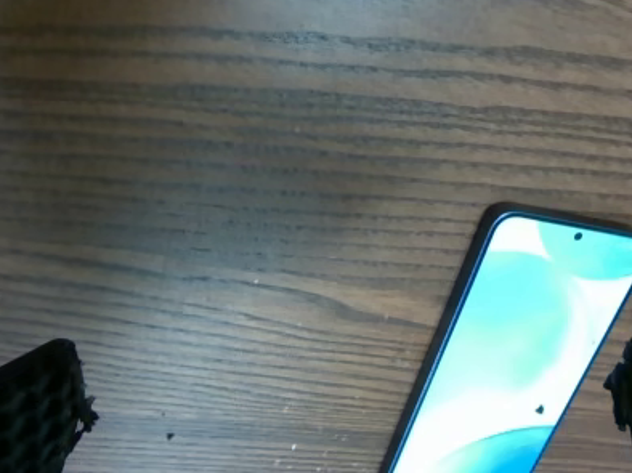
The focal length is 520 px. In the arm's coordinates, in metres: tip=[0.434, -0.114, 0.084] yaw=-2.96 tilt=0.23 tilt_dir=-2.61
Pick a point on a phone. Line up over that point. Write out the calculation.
Phone: pixel (555, 263)
Going straight down, the gripper lands at: (278, 188)
Offset right in the image ≈ 0.106 m
Offset up in the image ≈ -0.036 m
Image right, in the arm's axes = (cos(yaw), sin(yaw)) = (cos(-2.96), sin(-2.96)) = (-0.984, -0.181)
Image up, in the arm's axes = (-sin(yaw), cos(yaw)) = (0.181, -0.984)
Move = offset right × image right + offset up × image up = 0.106 × (-0.984, -0.181) + (-0.036) × (0.181, -0.984) = (-0.111, 0.016) m
Target = tip + move = (0.434, -0.114) + (-0.111, 0.016) = (0.323, -0.098) m
Length of the move = √((-0.111)² + 0.016²) = 0.112 m
Lined up already (within 0.02 m)? 0.112 ≥ 0.02, so no
